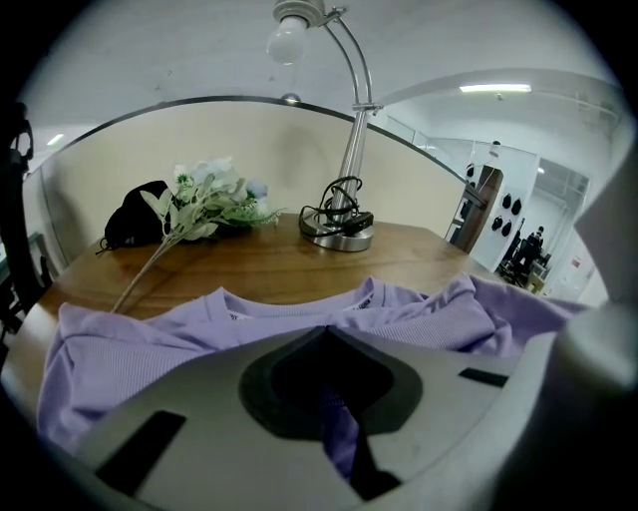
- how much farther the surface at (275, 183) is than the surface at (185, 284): 0.194 m
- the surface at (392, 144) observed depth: 0.343 m
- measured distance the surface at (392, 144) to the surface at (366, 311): 0.443 m
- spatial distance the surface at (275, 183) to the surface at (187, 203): 0.197 m
